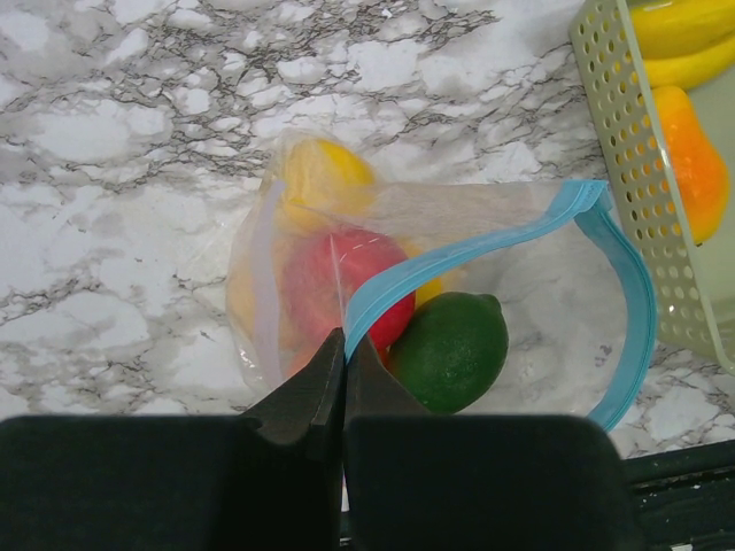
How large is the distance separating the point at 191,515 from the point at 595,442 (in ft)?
0.093

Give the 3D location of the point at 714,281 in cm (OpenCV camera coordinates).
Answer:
(27.9, 0.1, 36.1)

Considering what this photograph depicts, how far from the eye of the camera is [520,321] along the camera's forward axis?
0.368m

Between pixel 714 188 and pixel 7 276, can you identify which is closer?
pixel 714 188

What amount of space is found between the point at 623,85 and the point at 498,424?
350mm

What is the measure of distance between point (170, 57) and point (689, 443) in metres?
0.535

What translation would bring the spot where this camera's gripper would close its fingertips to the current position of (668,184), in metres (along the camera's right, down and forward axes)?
(0.195, -0.080, 0.133)

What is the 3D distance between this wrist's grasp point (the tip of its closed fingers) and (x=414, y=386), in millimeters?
115

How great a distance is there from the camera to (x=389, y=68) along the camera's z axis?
0.366 meters

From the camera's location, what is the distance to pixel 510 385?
0.369m

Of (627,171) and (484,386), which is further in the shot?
(627,171)

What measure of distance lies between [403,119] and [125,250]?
25.4 cm

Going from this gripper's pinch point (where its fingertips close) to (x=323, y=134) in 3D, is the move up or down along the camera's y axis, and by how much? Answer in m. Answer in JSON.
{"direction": "up", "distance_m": 0.139}

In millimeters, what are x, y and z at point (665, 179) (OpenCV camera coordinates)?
(189, -65, 286)

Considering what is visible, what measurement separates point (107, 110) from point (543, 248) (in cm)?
37.8

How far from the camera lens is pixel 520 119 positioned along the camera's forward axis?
0.365 meters

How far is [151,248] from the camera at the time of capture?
372mm

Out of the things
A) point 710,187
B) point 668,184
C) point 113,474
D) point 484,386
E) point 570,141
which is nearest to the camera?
point 113,474

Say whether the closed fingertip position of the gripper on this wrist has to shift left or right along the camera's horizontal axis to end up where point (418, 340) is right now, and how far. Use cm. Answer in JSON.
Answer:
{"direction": "right", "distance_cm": 3.4}

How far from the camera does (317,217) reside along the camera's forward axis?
11.39 inches

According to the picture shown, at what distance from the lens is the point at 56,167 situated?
37.2 centimetres

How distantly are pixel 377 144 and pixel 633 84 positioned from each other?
184 mm

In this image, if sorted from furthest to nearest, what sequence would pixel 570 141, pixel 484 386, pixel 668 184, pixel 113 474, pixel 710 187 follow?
pixel 570 141 > pixel 710 187 > pixel 668 184 > pixel 484 386 > pixel 113 474

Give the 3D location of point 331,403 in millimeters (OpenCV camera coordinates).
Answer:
(-8, 23, 85)

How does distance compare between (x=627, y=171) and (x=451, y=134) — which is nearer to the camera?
(x=627, y=171)

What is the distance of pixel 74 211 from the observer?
37.2 centimetres

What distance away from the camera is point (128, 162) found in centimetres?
37.1
